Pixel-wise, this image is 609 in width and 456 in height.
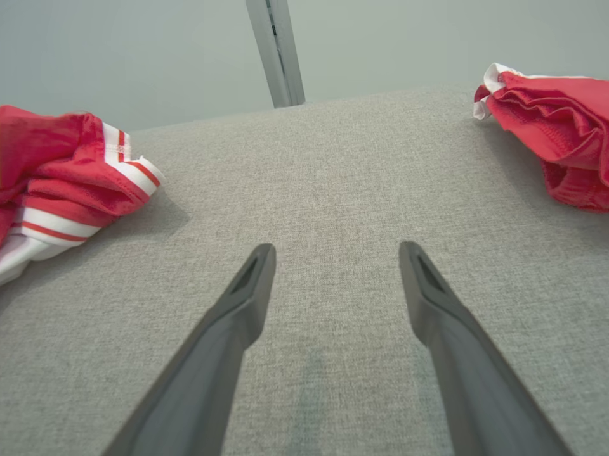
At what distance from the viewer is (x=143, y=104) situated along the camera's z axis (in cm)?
70.5

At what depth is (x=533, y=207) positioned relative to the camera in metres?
0.177

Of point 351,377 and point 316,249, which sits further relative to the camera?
point 316,249

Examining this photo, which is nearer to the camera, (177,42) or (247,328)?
(247,328)

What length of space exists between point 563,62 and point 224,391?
2.949 ft

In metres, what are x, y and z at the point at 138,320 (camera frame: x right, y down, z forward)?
(-0.088, 0.050, 0.170)

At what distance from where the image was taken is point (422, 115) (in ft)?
0.939

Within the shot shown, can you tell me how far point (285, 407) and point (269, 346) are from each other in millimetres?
28

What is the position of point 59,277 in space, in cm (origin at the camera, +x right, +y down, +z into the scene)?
(-15.7, 3.2, 20.6)

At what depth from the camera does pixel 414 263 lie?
0.091 meters

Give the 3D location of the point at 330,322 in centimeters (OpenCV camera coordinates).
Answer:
(1.3, 4.5, 14.9)

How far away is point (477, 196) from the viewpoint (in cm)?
19.0

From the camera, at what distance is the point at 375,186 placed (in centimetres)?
21.4

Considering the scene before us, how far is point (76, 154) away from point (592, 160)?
0.298m

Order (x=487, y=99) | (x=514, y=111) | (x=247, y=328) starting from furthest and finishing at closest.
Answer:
1. (x=487, y=99)
2. (x=514, y=111)
3. (x=247, y=328)

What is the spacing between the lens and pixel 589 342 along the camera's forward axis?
121 mm

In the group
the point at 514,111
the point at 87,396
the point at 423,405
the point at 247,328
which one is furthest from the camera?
the point at 514,111

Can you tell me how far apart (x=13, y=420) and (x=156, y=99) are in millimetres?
691

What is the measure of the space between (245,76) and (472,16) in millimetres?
471

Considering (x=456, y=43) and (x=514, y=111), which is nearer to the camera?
(x=514, y=111)

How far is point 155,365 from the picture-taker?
0.496ft

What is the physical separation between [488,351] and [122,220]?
0.805ft

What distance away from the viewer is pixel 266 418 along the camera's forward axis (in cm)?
12.7
